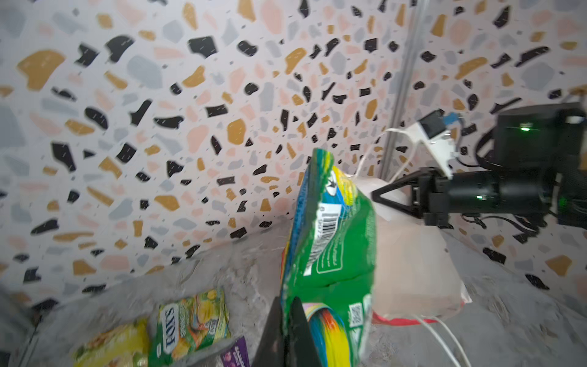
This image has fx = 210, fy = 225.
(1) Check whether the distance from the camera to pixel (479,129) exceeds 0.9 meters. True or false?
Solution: false
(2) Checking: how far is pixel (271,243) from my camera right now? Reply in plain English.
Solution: I'd estimate 0.682 meters.
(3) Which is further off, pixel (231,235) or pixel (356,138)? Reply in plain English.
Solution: Pixel (356,138).
